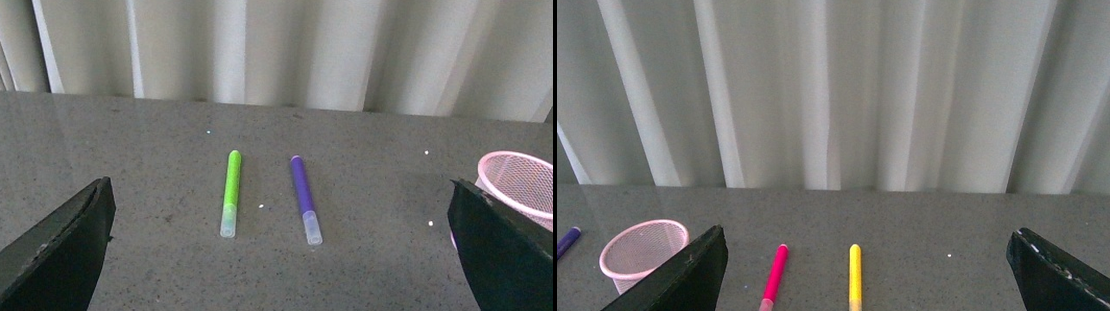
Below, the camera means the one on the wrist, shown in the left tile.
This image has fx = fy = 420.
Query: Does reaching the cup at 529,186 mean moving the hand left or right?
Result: right
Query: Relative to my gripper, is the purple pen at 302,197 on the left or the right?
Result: right
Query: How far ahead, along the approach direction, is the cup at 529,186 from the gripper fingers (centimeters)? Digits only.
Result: 25.7
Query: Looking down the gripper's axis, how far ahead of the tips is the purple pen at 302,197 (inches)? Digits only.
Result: 11.4
